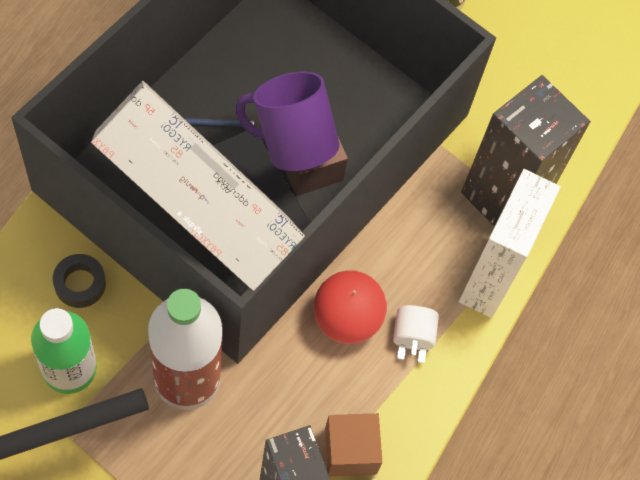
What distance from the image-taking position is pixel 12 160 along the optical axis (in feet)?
7.289

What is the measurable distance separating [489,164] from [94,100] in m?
0.423

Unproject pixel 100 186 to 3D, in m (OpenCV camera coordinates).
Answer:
(-0.211, -0.052, 1.307)

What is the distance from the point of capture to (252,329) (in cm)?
137.0

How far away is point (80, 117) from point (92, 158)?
0.073 metres

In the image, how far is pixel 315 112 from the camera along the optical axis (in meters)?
1.380

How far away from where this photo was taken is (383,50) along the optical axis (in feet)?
5.149

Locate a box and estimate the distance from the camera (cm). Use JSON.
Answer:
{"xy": [197, 185], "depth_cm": 125.5}

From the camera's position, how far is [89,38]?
2322 millimetres

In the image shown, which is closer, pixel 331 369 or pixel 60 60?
pixel 331 369

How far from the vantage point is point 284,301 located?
1.408 m

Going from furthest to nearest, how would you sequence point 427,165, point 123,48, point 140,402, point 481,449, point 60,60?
point 60,60, point 481,449, point 427,165, point 123,48, point 140,402

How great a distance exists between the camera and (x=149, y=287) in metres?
1.442

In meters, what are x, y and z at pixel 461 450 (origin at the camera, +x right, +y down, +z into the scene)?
(0.218, 0.324, 2.088)

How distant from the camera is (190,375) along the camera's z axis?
4.247 ft

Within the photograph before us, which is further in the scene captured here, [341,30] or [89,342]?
[341,30]

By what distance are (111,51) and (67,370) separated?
330 millimetres

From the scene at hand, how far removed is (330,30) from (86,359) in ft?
1.651
